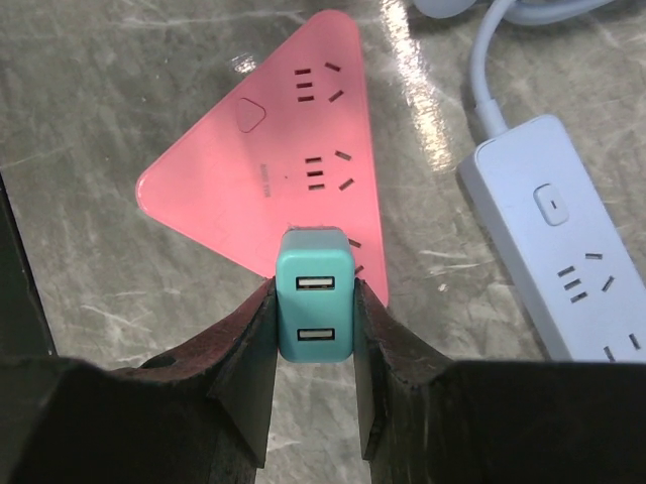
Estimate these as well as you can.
[request] Work out how far pixel [491, 203] is from the camera's viewpoint. In inches, please.
[reply] 7.1 in
[request] Please give distance of pixel [586, 308] from pixel [568, 149]. In inches, please.
[reply] 2.8 in
[request] In terms of depth, which comes first from the camera: pixel [586, 308] or pixel [162, 33]?
[reply] Pixel [586, 308]
[request] What's the range from the camera to pixel [505, 165], in inches?
[reply] 6.9 in
[request] Pixel [25, 159] is how far from the camera, in inches?
[reply] 10.2 in
[request] From this vantage point, how far off is pixel [568, 149], in inches?
[reply] 6.9 in
[request] Work out how far pixel [505, 165] is from pixel [420, 81]. In inches, please.
[reply] 2.7 in
